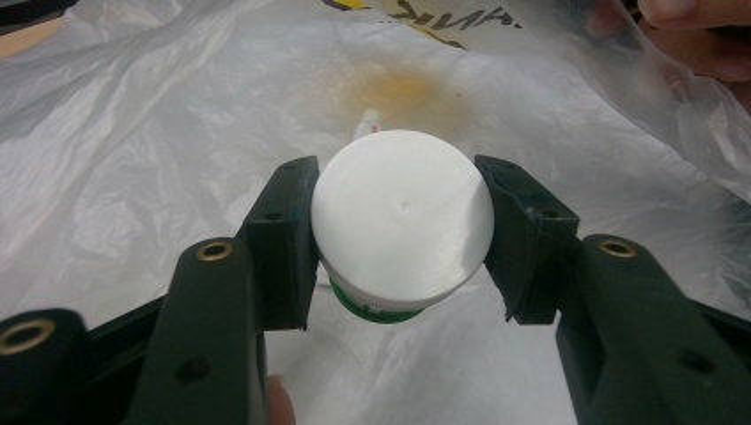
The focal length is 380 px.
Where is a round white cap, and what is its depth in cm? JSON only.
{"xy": [402, 208], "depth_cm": 9.4}
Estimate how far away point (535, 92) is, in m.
0.332
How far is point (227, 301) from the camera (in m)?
0.061
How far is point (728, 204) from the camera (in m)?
0.262
